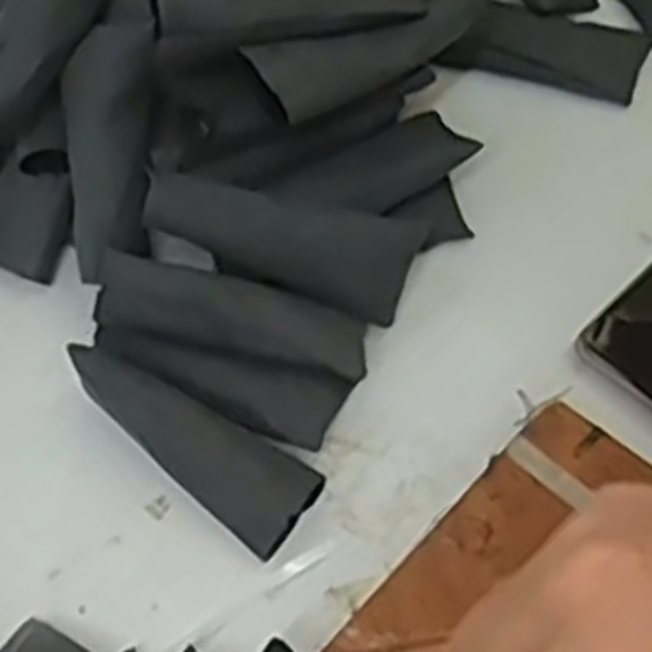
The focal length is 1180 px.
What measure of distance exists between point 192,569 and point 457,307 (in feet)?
0.483

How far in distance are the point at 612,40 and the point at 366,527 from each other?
0.258 m

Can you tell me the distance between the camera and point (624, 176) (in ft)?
1.668

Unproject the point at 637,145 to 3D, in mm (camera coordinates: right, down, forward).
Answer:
(137, -79, 512)

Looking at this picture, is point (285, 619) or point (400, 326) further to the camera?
point (400, 326)

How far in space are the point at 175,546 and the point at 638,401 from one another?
0.596 feet

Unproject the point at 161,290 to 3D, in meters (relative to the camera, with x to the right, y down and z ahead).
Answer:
(-0.063, -0.014, 0.453)

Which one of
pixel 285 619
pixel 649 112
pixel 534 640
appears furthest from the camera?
pixel 649 112

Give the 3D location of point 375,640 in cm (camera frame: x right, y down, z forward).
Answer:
(1.7, 10.6, 40.2)

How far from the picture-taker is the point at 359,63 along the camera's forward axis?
456 millimetres

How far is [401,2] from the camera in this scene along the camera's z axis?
1.524 ft

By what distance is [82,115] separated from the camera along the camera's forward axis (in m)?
0.472

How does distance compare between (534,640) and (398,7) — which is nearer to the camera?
(534,640)

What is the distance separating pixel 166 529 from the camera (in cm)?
44.3

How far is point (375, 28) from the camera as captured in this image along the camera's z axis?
0.460m

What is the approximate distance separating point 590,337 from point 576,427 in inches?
1.71

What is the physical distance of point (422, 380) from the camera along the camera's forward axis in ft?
1.529

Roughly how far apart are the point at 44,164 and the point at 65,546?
6.20 inches

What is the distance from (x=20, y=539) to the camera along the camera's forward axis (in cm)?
45.2

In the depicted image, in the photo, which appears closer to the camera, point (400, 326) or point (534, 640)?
point (534, 640)

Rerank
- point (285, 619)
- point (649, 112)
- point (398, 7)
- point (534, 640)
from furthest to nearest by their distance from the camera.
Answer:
point (649, 112) > point (398, 7) > point (285, 619) > point (534, 640)

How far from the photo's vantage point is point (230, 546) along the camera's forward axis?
0.435 m

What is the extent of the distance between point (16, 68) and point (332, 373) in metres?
0.170
